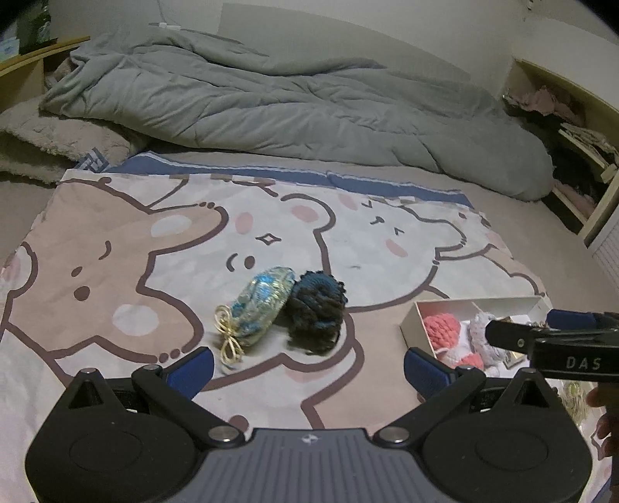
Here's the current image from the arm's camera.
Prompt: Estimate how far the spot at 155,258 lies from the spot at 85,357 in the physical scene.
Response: about 17.1 centimetres

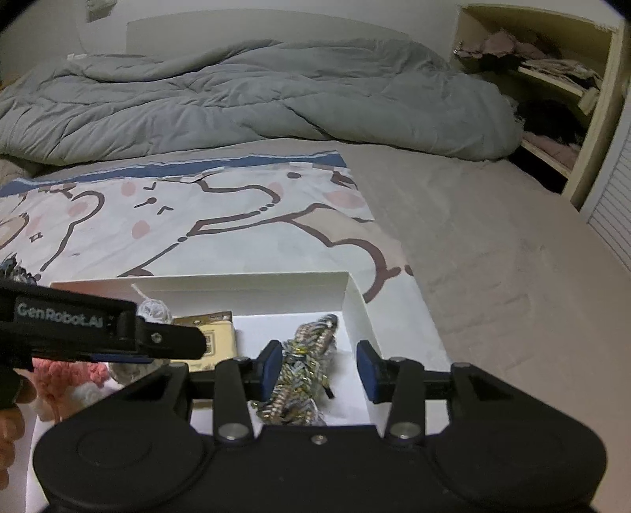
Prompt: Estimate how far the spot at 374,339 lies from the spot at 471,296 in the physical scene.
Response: about 21.4 centimetres

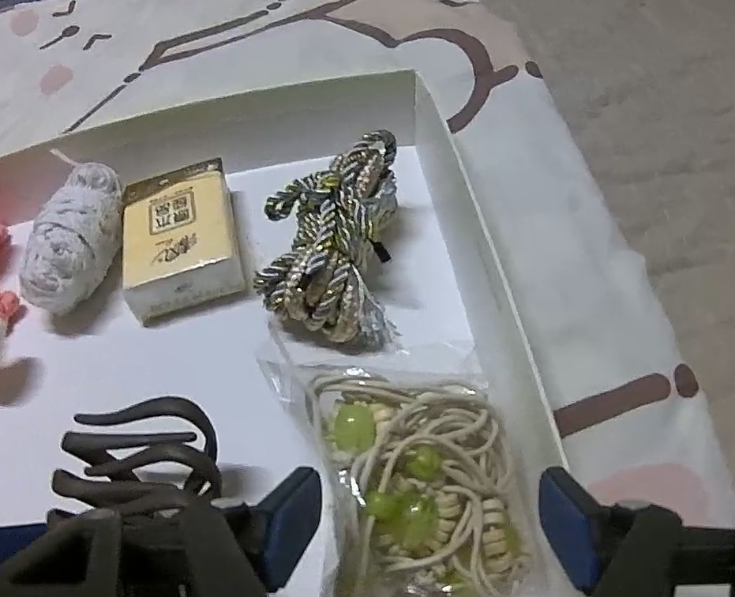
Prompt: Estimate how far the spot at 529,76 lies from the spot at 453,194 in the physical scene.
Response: about 11.6 centimetres

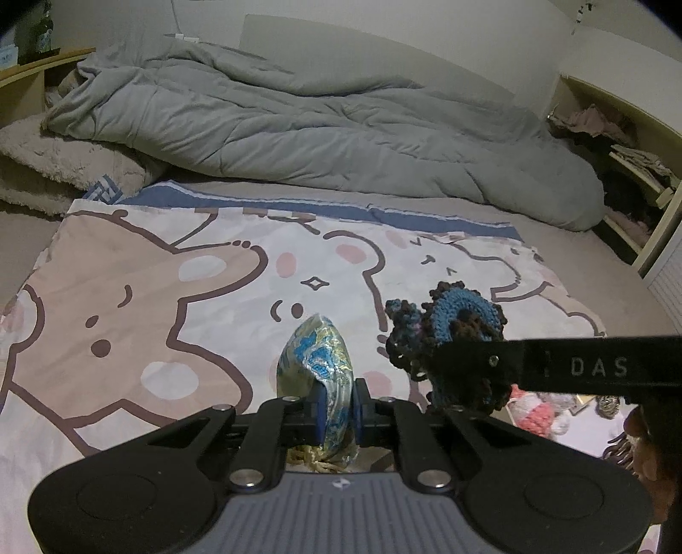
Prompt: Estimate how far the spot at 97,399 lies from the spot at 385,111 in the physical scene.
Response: about 97.6 centimetres

